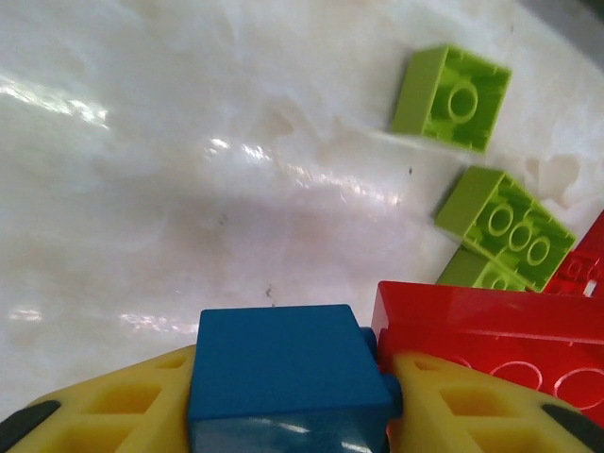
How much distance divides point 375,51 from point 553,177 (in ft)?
0.40

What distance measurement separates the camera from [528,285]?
0.17 metres

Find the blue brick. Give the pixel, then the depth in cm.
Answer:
(283, 368), 7.4 cm

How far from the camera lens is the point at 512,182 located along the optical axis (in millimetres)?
150

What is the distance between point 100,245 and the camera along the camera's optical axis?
0.417ft

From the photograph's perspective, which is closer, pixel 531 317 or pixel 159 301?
pixel 531 317

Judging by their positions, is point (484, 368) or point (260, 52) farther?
point (260, 52)

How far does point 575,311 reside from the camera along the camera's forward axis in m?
0.09

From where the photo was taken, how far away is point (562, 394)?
0.277 ft

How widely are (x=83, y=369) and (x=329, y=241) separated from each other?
107mm

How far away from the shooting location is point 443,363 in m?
0.08

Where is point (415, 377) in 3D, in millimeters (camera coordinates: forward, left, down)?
(73, -24, 29)

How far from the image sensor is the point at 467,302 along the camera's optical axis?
0.09m

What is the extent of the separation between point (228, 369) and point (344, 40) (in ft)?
0.39

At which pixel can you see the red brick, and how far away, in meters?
[491, 321], 0.083 meters

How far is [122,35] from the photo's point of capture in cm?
11.2

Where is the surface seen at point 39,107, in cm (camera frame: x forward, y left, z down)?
(11.0, 7.7, -3.7)

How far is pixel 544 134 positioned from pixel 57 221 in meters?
0.21

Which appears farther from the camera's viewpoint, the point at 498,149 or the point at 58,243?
the point at 498,149
